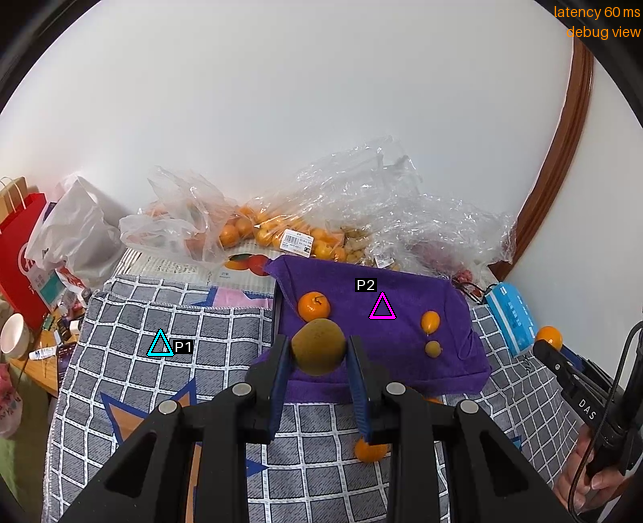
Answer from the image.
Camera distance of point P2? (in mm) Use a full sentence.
From where the picture was taken, point P2 is about 392 millimetres away.
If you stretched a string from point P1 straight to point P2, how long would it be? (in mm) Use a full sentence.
The direct distance between point P1 and point P2 works out to 334 millimetres.
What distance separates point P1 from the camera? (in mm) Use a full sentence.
Point P1 sits 262 millimetres from the camera.
